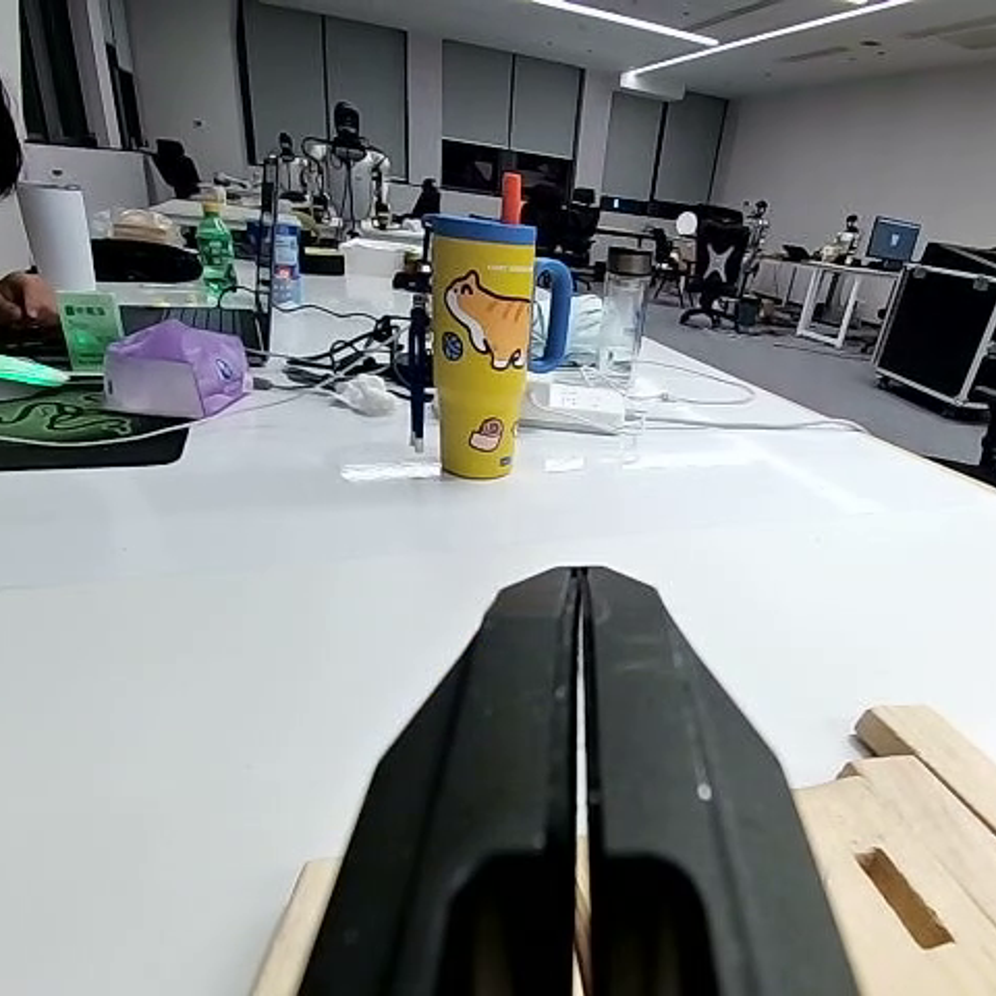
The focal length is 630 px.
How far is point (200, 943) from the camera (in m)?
0.201
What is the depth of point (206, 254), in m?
1.169
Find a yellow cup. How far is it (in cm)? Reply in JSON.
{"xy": [486, 264], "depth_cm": 48.2}
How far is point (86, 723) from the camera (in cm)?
27.3
